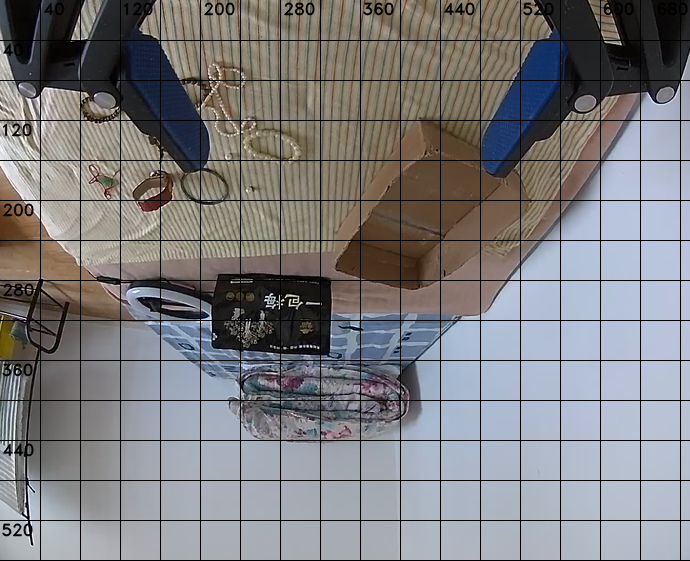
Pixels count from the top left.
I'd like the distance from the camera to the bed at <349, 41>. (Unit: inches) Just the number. 9.9
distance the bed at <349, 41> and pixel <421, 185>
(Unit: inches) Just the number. 8.5
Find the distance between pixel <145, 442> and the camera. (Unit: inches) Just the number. 59.8
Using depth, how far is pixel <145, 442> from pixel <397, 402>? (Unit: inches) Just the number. 58.6
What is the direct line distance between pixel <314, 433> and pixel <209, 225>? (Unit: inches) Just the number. 40.5
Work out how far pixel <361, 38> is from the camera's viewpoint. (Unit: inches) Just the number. 9.8
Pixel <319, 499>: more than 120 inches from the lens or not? no
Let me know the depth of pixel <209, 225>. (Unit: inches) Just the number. 19.5
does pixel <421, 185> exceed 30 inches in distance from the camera no
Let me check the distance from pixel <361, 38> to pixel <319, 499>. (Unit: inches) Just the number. 73.7
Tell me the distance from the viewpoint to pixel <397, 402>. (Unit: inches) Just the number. 50.1
